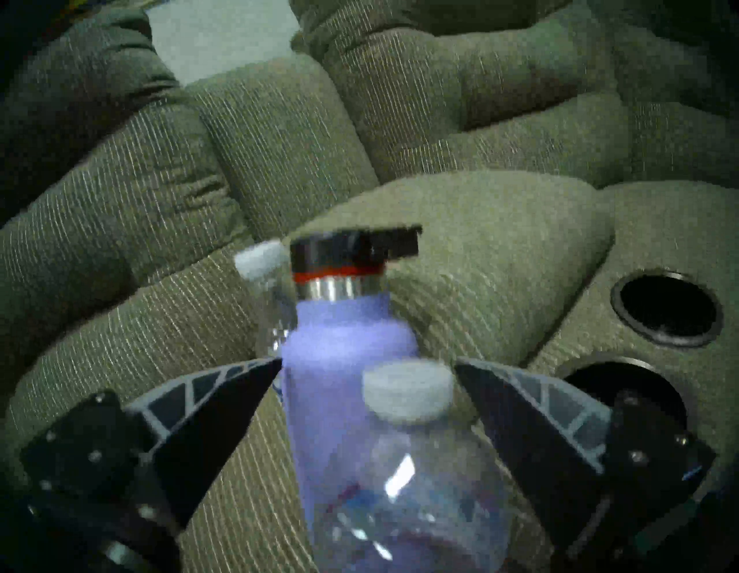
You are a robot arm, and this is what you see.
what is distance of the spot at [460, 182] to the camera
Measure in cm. 32.8 cm
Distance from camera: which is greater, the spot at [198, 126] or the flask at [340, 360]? The spot at [198, 126]
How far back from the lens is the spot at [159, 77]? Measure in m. 0.322 m
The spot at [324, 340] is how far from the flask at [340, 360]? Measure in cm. 1.1 cm
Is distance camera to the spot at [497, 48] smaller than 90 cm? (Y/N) Y
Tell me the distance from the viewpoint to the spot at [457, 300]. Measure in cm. 17.8 cm
